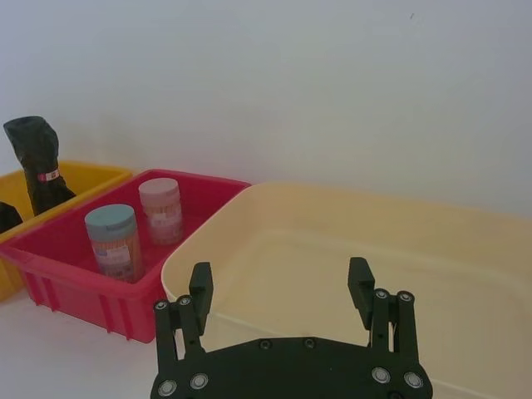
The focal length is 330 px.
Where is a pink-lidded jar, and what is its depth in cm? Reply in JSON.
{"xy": [160, 193], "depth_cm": 40.5}
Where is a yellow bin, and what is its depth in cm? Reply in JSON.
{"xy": [87, 179], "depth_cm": 53.2}
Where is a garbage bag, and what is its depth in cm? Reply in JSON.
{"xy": [34, 140], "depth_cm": 40.6}
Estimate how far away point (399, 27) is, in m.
0.341
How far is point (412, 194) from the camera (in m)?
0.414
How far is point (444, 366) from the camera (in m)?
0.283
